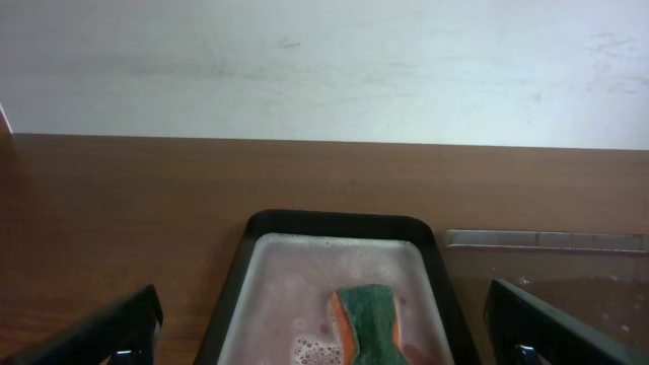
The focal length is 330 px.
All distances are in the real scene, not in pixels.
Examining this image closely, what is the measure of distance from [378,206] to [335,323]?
20.4 centimetres

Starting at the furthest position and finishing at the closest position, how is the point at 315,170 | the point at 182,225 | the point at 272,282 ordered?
1. the point at 315,170
2. the point at 182,225
3. the point at 272,282

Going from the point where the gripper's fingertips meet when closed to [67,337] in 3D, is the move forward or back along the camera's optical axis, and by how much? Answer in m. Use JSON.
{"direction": "back", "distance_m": 0.031}

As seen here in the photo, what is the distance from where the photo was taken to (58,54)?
0.537 m

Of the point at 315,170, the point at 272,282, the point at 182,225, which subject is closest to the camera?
the point at 272,282

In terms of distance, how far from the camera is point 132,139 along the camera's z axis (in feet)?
1.946

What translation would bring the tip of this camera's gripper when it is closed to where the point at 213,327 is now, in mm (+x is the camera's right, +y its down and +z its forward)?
(-82, 73, 146)

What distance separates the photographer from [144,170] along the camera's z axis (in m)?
0.497

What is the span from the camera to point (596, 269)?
0.352 meters

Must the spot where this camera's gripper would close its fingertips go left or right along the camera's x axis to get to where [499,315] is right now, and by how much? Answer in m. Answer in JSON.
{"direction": "right", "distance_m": 0.048}

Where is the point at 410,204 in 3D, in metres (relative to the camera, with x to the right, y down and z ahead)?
(0.115, 0.029, 0.451)

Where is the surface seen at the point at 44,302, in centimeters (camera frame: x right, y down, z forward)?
(-24.8, 10.5, 28.6)

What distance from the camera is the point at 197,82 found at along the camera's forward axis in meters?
0.566

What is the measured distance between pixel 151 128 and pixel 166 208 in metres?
0.259

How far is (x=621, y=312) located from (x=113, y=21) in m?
0.748

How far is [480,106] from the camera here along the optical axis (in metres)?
0.606

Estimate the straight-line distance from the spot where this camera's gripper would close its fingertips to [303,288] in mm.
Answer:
213

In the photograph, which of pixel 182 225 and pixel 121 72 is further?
pixel 121 72

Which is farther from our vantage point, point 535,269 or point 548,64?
point 548,64

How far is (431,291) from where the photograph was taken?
0.983 feet

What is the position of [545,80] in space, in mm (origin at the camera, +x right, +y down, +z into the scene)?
(393, -185, 586)

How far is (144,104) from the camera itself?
582 millimetres

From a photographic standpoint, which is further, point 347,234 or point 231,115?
point 231,115

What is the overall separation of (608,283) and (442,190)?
0.214m

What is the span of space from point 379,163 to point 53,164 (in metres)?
0.514

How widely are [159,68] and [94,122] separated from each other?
0.169 metres

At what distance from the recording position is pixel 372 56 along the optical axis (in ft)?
1.823
